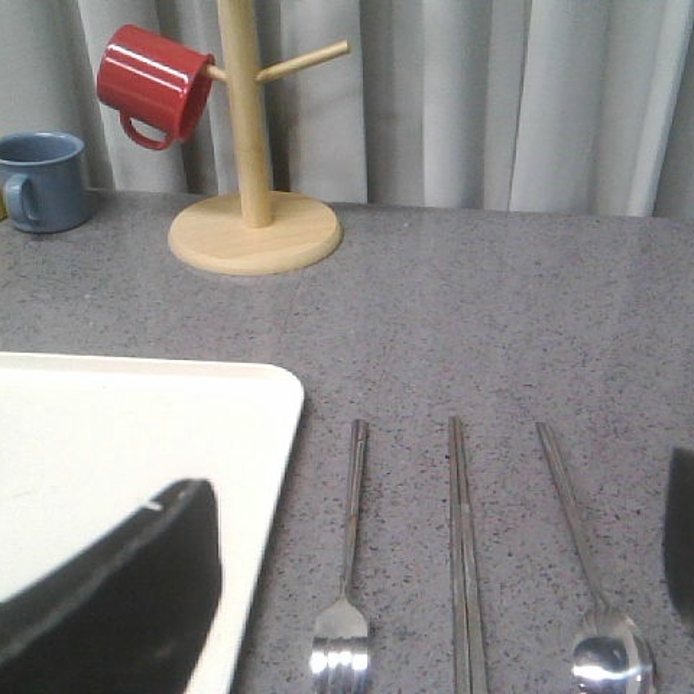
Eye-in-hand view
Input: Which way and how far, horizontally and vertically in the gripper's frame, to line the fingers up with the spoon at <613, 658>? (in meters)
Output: 0.077 meters to the right and 0.181 meters down
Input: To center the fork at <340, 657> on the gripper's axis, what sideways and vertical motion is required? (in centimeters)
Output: 4.5 centimeters to the left and 17.5 centimeters down
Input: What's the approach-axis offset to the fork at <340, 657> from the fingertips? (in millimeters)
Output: 147 millimeters
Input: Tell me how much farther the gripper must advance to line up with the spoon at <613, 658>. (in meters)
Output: 0.153 meters
